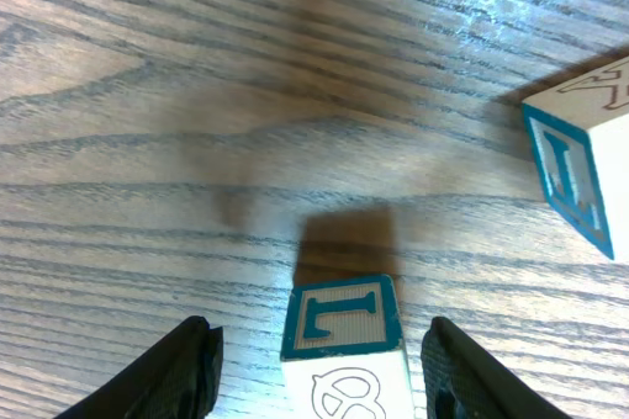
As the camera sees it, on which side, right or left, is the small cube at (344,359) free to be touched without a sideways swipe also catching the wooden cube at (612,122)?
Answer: left
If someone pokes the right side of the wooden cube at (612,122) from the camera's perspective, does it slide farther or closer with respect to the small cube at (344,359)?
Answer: closer
